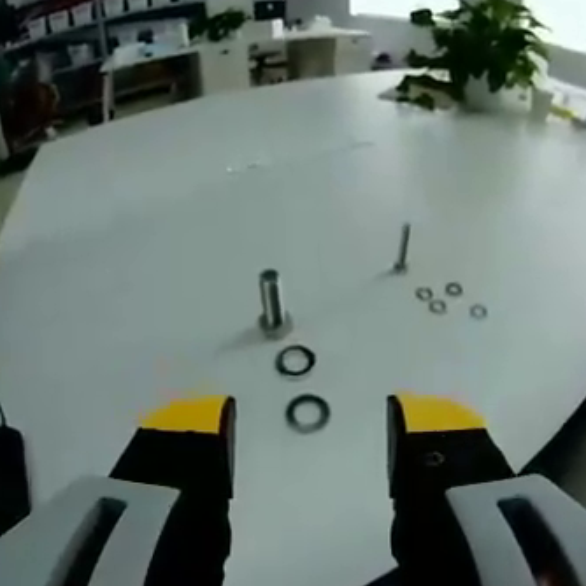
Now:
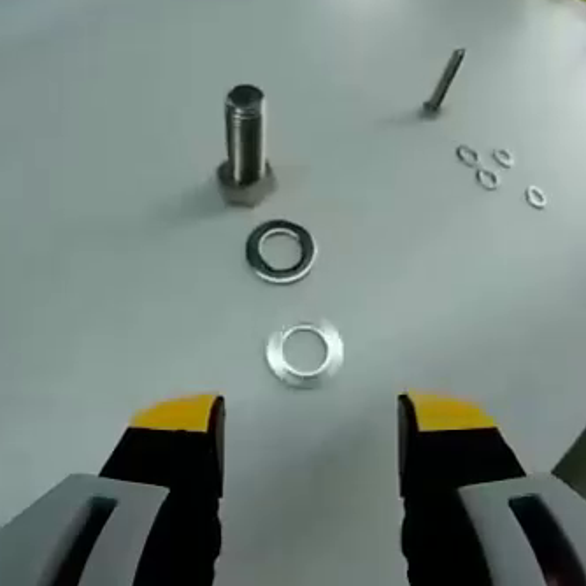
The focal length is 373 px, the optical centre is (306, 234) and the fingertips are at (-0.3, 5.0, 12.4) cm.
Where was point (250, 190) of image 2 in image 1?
[278, 329]
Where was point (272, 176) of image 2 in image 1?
[291, 320]
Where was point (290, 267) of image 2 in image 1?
[301, 370]
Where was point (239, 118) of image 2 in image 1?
[267, 288]
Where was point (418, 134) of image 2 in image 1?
[389, 285]
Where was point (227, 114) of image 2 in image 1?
[260, 285]
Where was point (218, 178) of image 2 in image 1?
[259, 323]
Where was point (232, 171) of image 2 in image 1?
[267, 319]
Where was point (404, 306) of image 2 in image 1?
[372, 388]
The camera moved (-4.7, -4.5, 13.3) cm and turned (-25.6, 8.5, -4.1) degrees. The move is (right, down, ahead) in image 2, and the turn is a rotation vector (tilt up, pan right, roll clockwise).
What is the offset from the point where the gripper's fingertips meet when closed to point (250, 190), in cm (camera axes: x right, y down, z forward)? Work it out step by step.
In image 1: (278, 329)
Lens distortion: too large to triangulate
Estimated depth ≈ 19.6 cm
Right of the camera = (x − centre x) × depth ÷ focal length = (250 − 306) × 19.6 ÷ 373 = -2.9 cm
Down from the camera = (y − centre y) × depth ÷ focal length = (190 − 234) × 19.6 ÷ 373 = -2.3 cm
From the fingertips = (right, down, depth) − fingertips = (-2.9, -2.3, 19.6) − (-0.3, 5.0, 12.4) = (-2.6, -7.3, 7.2) cm
Between the fingers? no
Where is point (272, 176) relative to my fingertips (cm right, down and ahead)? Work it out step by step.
In image 1: (291, 320)
Lens distortion: small
Corrected for the turn = (291, 320) rotated by (25.6, -8.5, 4.1) degrees = (234, 147)
Parallax in x = 234 − 272 = -38 px
Pixels from centre = 234 − 306 = -72 px
Depth = (focal length × move right − pixels from centre × move ahead) ÷ parallax = (373 × (-4.7) − (-72) × 13.3) ÷ (-38) = (-1753.1 − (-957.6)) ÷ (-38) = -795.5 ÷ (-38) = 20.9 cm
Right of the camera = (x − centre x) × depth ÷ focal length = (272 − 306) × 20.9 ÷ 373 = -1.9 cm
Down from the camera = (y − centre y) × depth ÷ focal length = (176 − 234) × 20.9 ÷ 373 = -3.2 cm
From the fingertips = (right, down, depth) − fingertips = (-1.9, -3.2, 20.9) − (-0.3, 5.0, 12.4) = (-1.6, -8.2, 8.5) cm
Between the fingers? no
